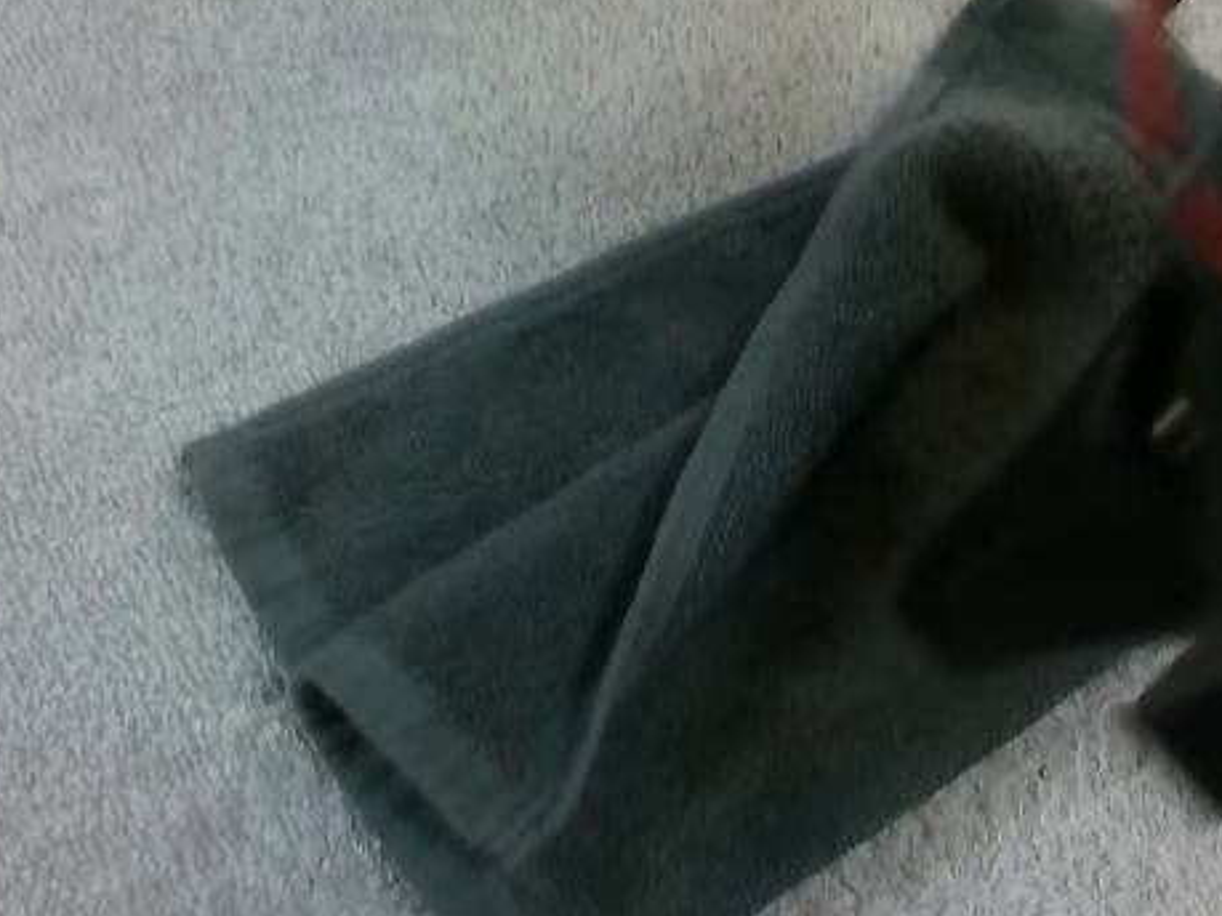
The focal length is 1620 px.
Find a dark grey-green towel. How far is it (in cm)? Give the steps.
Pixel: (568, 563)
Opposite edges: (639, 246), (947, 781)
Apparent size = √((947 − 639)² + (781 − 246)²) = 617 px
True size ≈ 13.1 cm
Depth = focal length × true size / apparent size = 1620 × 13.1 / 617 = 34.4 cm
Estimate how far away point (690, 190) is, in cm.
35.3
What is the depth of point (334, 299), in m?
0.324
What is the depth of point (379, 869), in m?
0.299
